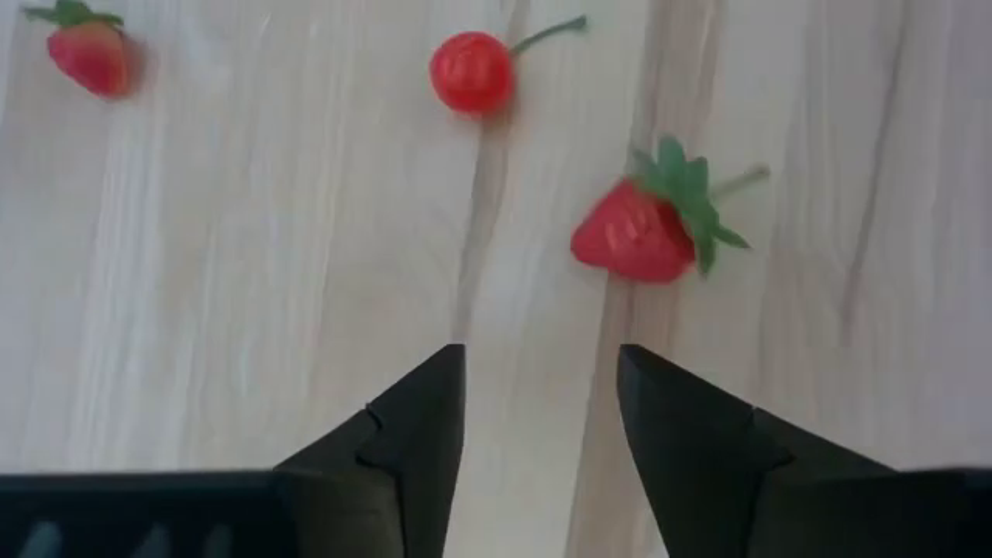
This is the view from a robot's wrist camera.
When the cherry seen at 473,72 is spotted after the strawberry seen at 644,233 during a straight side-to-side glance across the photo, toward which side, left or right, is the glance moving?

left

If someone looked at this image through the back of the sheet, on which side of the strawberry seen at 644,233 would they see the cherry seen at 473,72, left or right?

right

